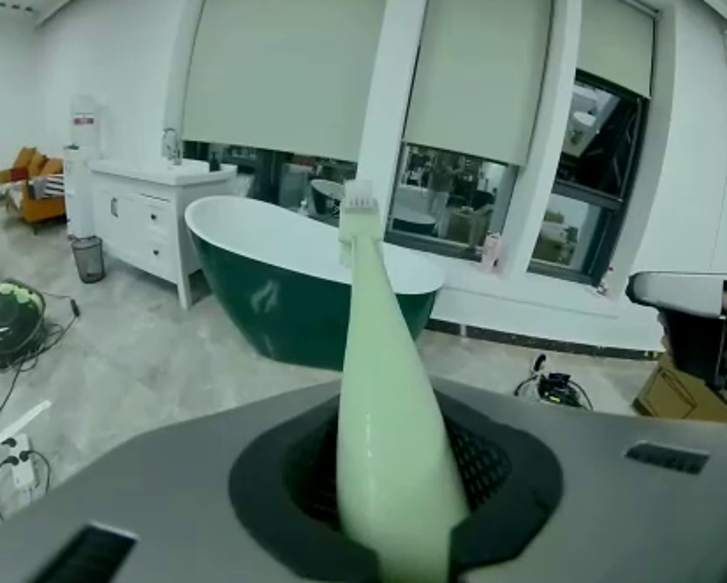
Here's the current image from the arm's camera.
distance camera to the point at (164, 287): 1.65 m
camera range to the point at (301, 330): 1.15 m
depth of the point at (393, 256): 1.47 m
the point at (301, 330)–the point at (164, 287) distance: 1.22 m
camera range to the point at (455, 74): 1.14 m
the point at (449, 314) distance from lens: 1.62 m
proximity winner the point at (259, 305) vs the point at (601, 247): the point at (259, 305)
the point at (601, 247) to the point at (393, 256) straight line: 1.60 m
